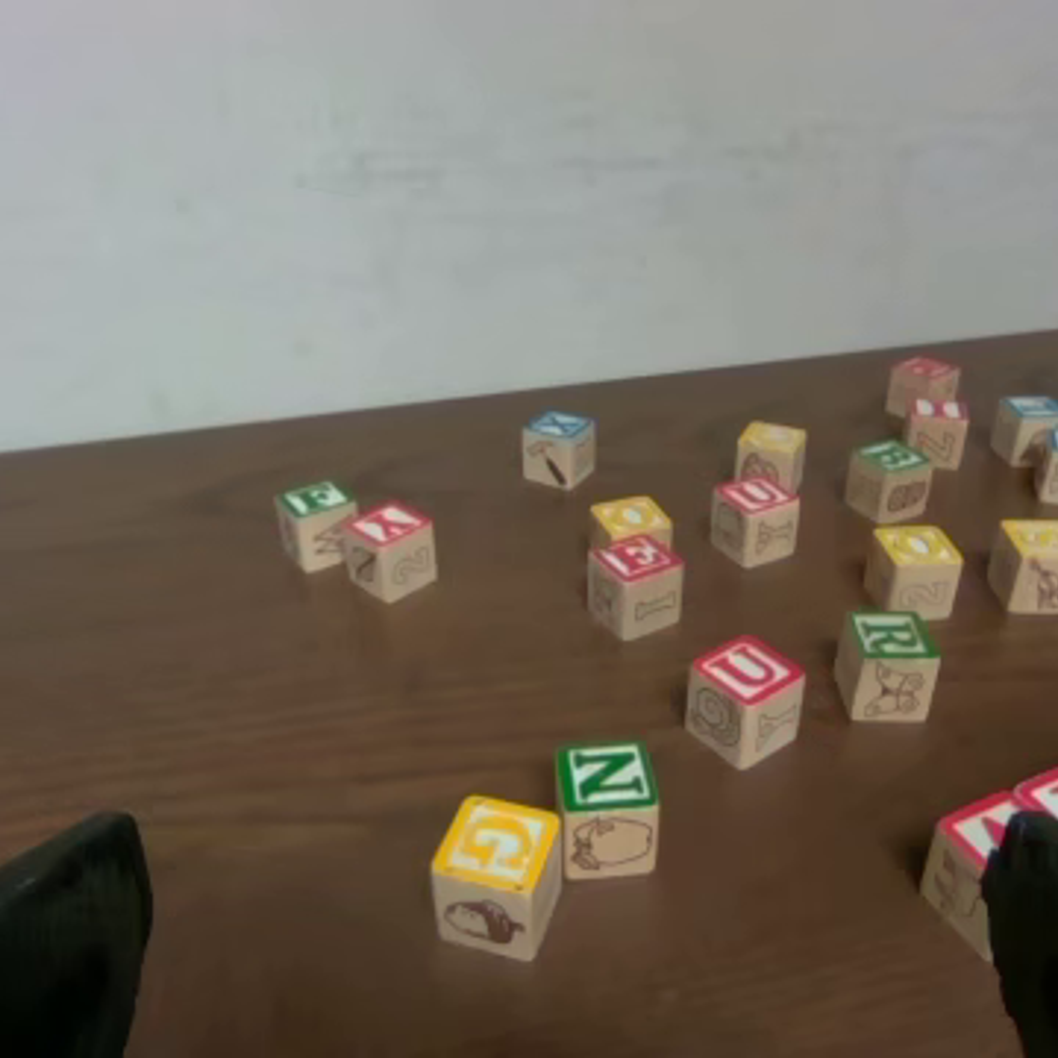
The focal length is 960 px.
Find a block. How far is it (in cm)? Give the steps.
Location: (498, 877)
Edge pixels: (479, 946), (514, 807)
Size in pixels = sqrt((514 - 479)^2 + (946 - 807)^2) = 143 px
Physical size ≈ 4.0 cm
Distance from the camera = focal length * physical size / size in pixels = 960 * 4.0 / 143 = 26.9 cm
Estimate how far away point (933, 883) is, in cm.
28.3
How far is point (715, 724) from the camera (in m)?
0.337
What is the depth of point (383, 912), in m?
0.288
